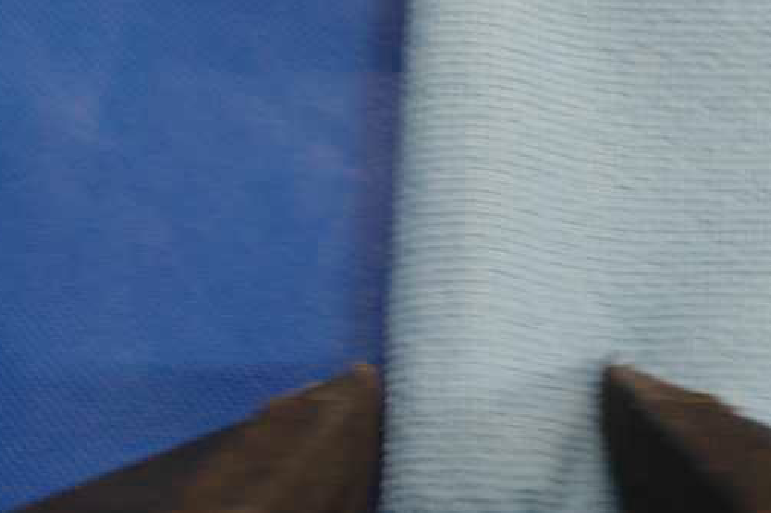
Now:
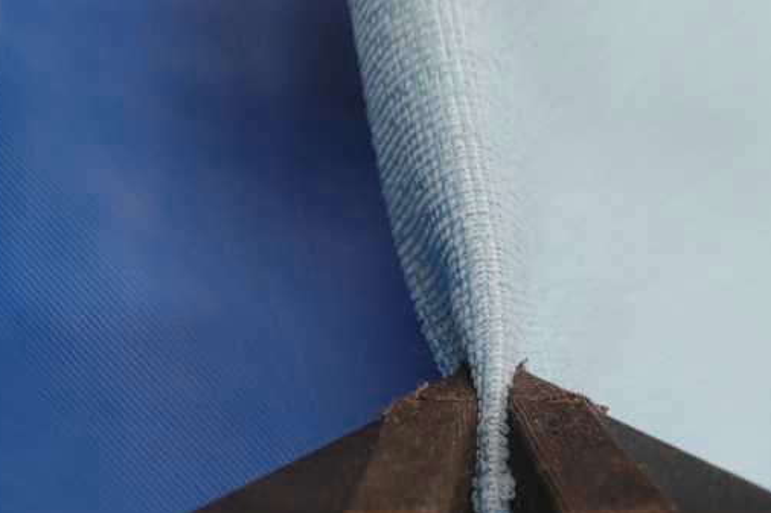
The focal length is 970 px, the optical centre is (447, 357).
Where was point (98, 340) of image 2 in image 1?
[3, 270]
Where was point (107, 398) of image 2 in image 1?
[12, 351]
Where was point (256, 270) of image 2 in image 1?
[228, 175]
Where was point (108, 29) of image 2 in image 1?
out of view
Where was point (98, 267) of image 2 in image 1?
[8, 168]
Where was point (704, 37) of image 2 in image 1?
out of view
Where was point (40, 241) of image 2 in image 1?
out of view
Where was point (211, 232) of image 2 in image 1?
[166, 122]
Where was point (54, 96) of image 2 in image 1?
out of view
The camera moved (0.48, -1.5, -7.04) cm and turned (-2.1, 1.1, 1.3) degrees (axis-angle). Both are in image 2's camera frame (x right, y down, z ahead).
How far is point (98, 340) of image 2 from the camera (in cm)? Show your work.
Match in image 1: (3, 270)
Lens distortion: small
Corrected for the turn = (3, 270) rotated by (2.1, -1.1, -1.3) degrees = (-24, 244)
Shift in x = -24 - 98 = -122 px
Pixels from centre = -24 - 447 = -471 px
Depth = (focal length × move right - pixels from centre × move ahead) / shift = (970 × 0.48 - (-471) × (-7.04)) / (-122) = (465.6 - 3315.84) / (-122) = -2850.24 / (-122) = 23.4 cm
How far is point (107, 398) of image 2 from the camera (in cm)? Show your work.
Match in image 1: (12, 351)
Lens distortion: small
Corrected for the turn = (12, 351) rotated by (2.1, -1.1, -1.3) degrees = (-11, 325)
Shift in x = -11 - 107 = -118 px
Pixels from centre = -11 - 447 = -458 px
Depth = (focal length × move right - pixels from centre × move ahead) / shift = (970 × 0.48 - (-458) × (-7.04)) / (-118) = (465.6 - 3224.32) / (-118) = -2758.72 / (-118) = 23.4 cm
